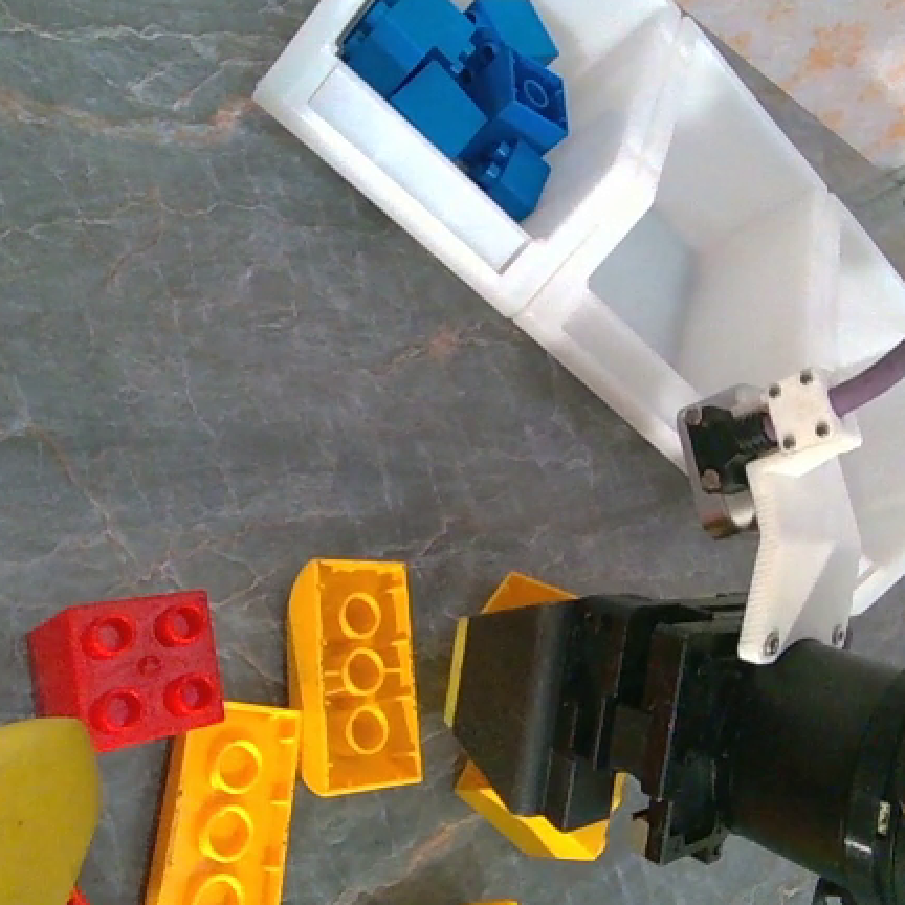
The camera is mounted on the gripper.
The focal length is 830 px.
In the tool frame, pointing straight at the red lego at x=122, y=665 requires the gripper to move down.
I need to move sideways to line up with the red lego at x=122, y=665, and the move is 8.1 centimetres to the left.
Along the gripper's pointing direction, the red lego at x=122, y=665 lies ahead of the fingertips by 7.1 centimetres.
